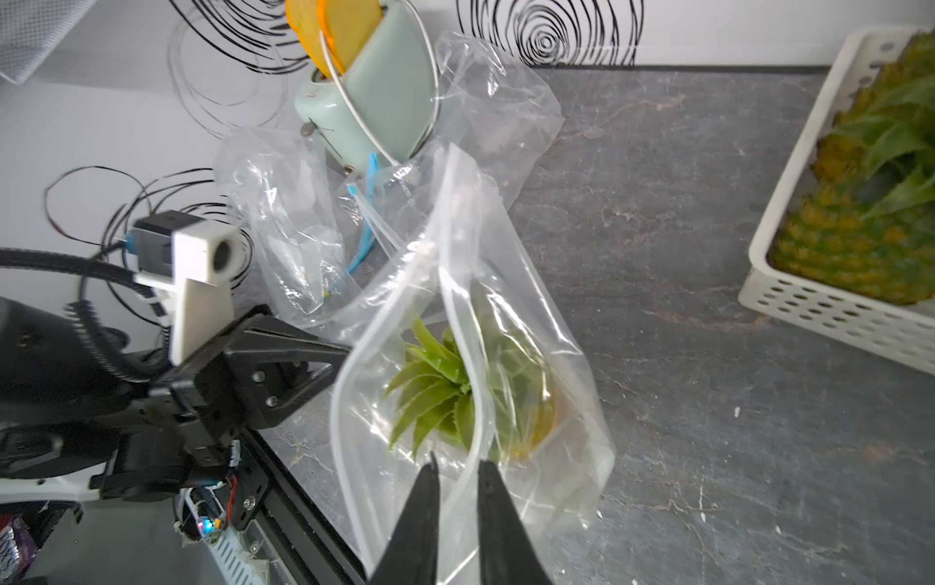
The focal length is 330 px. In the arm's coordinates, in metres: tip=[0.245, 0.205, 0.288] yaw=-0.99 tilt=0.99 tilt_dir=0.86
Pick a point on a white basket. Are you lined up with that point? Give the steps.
White basket: pixel (796, 295)
Spot straight below the gripper: (569, 473)
Offset right in the image ≈ 0.198 m
Offset up in the image ≈ 0.120 m
Image right, in the arm's axes = (cos(yaw), sin(yaw)) = (cos(-0.99), sin(-0.99)) = (0.549, -0.836)
Image up, in the arm's axes = (-sin(yaw), cos(yaw)) = (0.836, 0.549)
Move = offset right × image right + offset up × image up = 0.198 × (0.549, -0.836) + 0.120 × (0.836, 0.549) = (0.209, -0.100) m
Goal = tip + move = (0.245, 0.205) + (0.209, -0.100) = (0.454, 0.105) m
Length of the move = √(0.209² + (-0.100)²) = 0.232 m
Lined up (within 0.02 m)? 0.232 ≥ 0.02, so no
